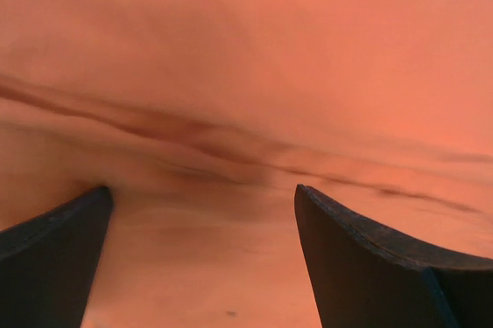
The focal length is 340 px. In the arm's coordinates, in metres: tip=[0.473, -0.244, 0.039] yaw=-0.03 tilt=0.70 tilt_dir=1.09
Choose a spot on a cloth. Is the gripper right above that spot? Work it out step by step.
Cloth: pixel (200, 78)
Where the gripper would land: (190, 179)
Offset right in the image ≈ 0.005 m
Offset up in the image ≈ 0.048 m
Image right, in the arm's axes = (cos(yaw), sin(yaw)) = (cos(-0.03), sin(-0.03)) = (1.000, -0.030)
Image up, in the arm's axes = (-sin(yaw), cos(yaw)) = (0.030, 1.000)
Move = offset right * image right + offset up * image up = 0.005 * (1.000, -0.030) + 0.048 * (0.030, 1.000) = (0.006, 0.048) m
Target = tip + move = (0.473, -0.244) + (0.006, 0.048) = (0.479, -0.196) m
Distance to move = sqrt(0.006^2 + 0.048^2) = 0.048 m
Lined up (within 0.02 m)? 0.048 >= 0.02, so no
